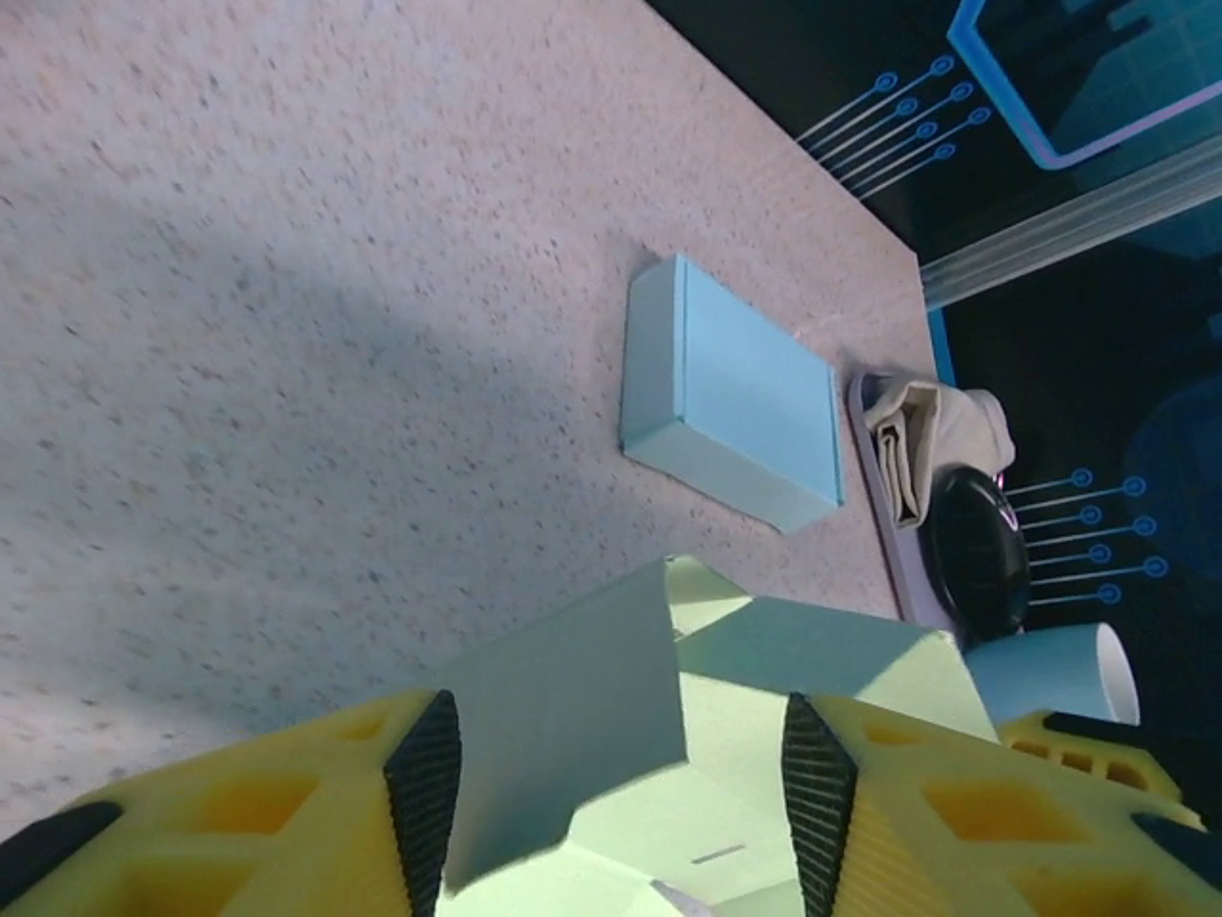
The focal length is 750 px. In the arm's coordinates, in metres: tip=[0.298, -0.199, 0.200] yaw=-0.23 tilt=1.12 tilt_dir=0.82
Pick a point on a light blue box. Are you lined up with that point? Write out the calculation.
Light blue box: pixel (732, 409)
Going straight down, the gripper lands at: (164, 757)
Gap right in the image ≈ 0.221 m
Gap up in the image ≈ 0.180 m
Image right, in the arm's axes = (cos(yaw), sin(yaw)) = (cos(-0.23), sin(-0.23)) = (0.974, -0.228)
Image up, in the arm's axes = (-sin(yaw), cos(yaw)) = (0.228, 0.974)
Move = gap right × image right + gap up × image up = 0.221 × (0.974, -0.228) + 0.180 × (0.228, 0.974) = (0.256, 0.125) m
New position = tip + move = (0.298, -0.199) + (0.256, 0.125) = (0.554, -0.074) m
Distance to move = √(0.256² + 0.125²) = 0.285 m
Lined up (within 0.02 m)? 0.285 ≥ 0.02, so no
